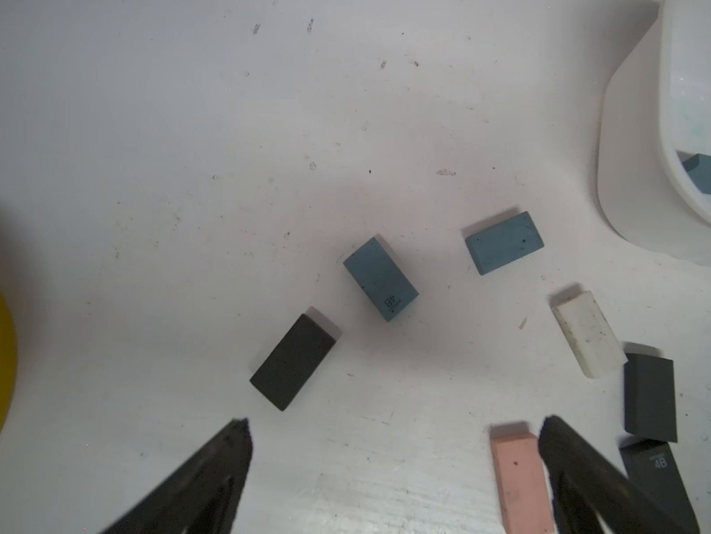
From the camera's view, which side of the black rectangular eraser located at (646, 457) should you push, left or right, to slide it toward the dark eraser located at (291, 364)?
right
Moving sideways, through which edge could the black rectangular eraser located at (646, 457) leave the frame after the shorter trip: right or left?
right
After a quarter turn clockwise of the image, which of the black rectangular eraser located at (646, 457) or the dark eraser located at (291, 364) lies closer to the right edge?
the dark eraser
